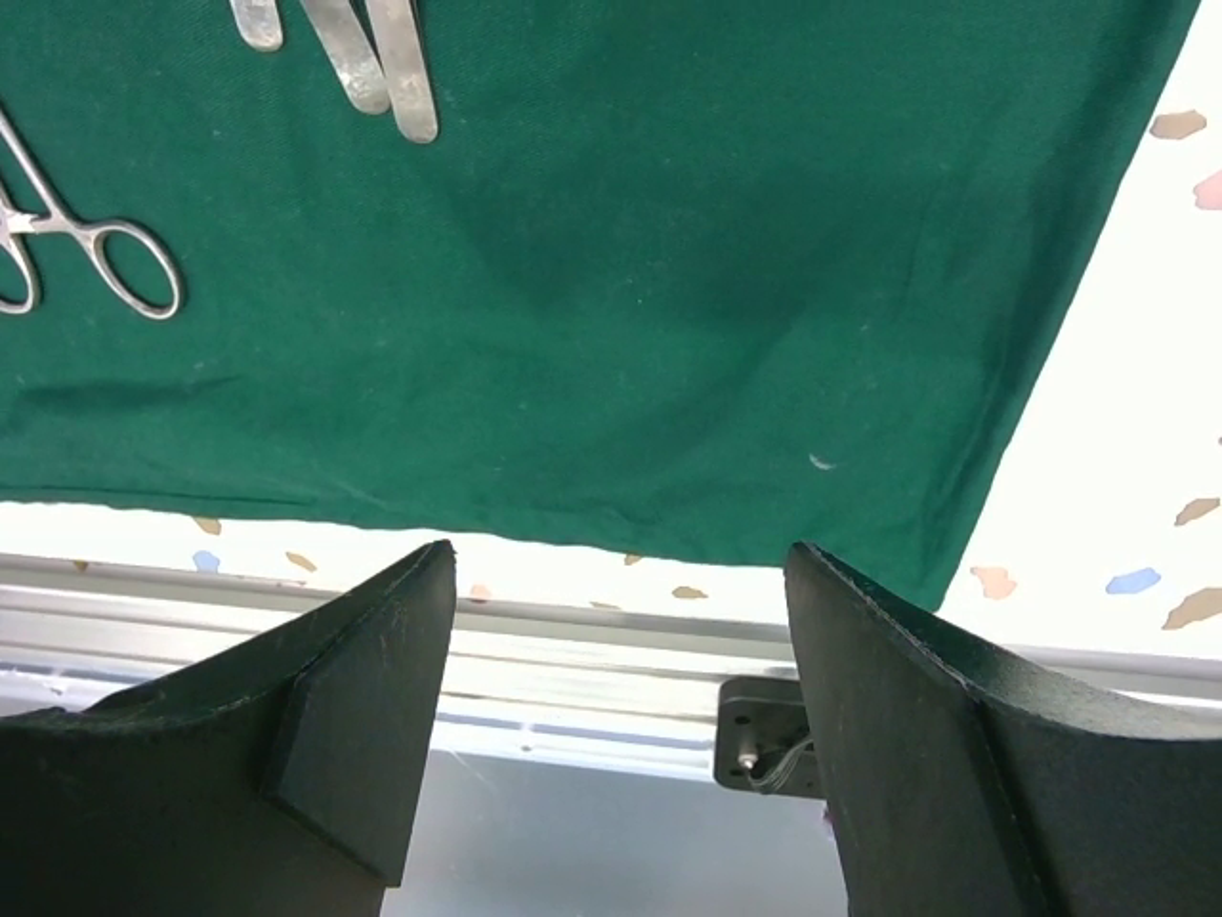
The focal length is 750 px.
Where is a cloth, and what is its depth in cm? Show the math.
Location: (718, 277)
Opposite edges: (44, 303), (1068, 303)
Apparent span = 1068 - 44 = 1024 px
True span ≈ 27.7 cm
Distance = focal length · true span / apparent span = 750 · 27.7 / 1024 = 20.3 cm
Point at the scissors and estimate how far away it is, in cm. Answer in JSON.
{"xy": [20, 224], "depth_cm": 20.4}
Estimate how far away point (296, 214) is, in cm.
19.2
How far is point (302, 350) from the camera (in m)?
0.216
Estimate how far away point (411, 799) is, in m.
0.120
